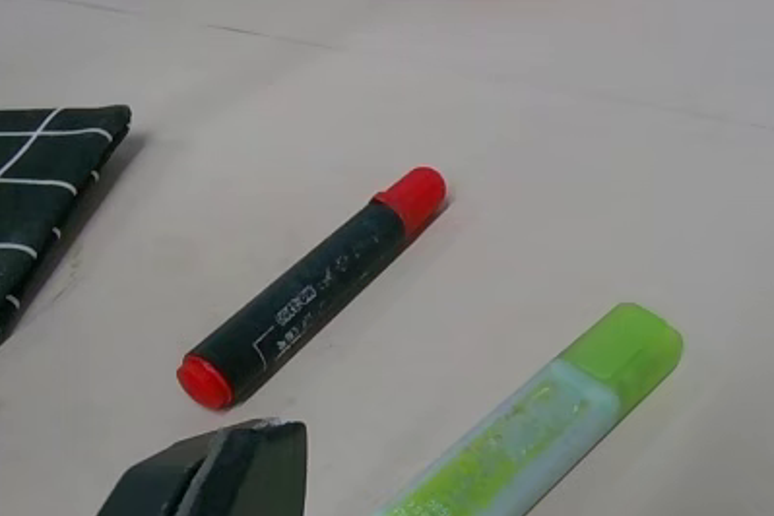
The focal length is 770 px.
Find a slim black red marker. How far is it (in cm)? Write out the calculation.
Position in the image: (243, 354)
Opposite edges: (296, 264), (336, 311)
Size in the image = sqrt((336 - 296)^2 + (311 - 264)^2) = 62 px
Real size: about 1.7 cm
Distance from the camera = focal length * real size / size in the image = 770 * 1.7 / 62 = 21.1 cm
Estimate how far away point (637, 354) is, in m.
0.203
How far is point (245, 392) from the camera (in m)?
0.202
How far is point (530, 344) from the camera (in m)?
0.220
